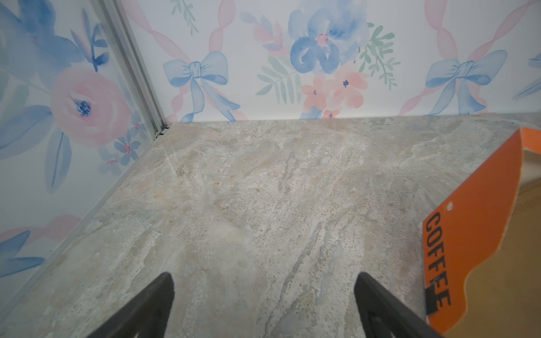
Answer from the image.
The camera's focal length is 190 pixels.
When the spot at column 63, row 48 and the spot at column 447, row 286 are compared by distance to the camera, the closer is the spot at column 447, row 286.
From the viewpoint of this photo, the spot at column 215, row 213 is 24.6 cm away.
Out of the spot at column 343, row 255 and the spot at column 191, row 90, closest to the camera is the spot at column 343, row 255.
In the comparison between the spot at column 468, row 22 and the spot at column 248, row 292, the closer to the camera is the spot at column 248, row 292.
